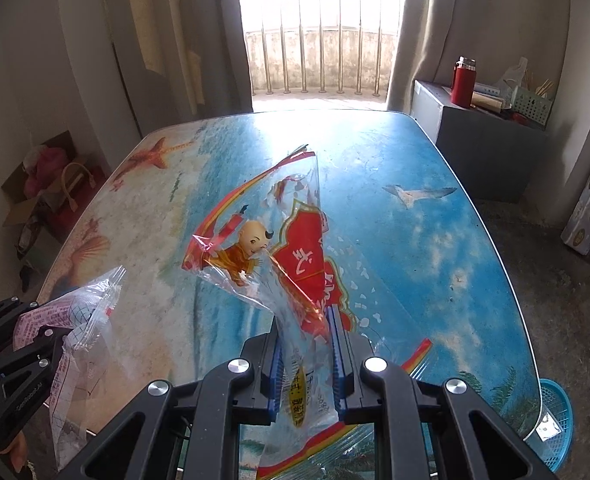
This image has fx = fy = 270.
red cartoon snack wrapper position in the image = (289, 259)
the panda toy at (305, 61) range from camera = Not found
